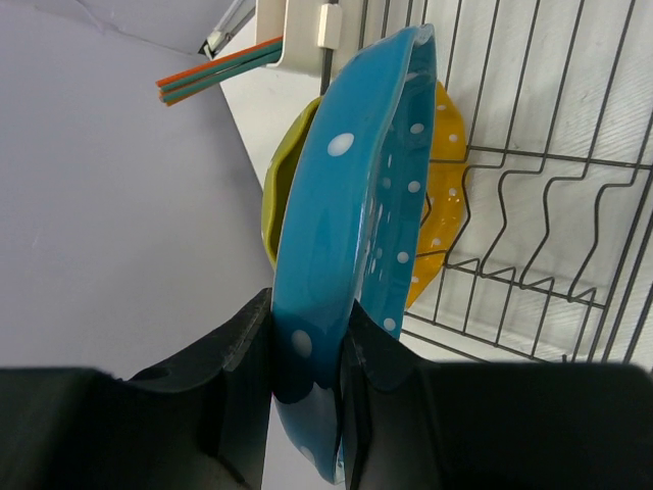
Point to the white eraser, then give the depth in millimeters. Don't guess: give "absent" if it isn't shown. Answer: absent
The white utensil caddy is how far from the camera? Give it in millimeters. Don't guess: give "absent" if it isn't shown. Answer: 286 millimetres
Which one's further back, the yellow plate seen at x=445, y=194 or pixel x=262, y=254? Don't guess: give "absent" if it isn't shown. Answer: Pixel x=262, y=254
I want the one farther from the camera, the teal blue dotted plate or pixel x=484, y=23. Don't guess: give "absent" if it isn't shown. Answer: Pixel x=484, y=23
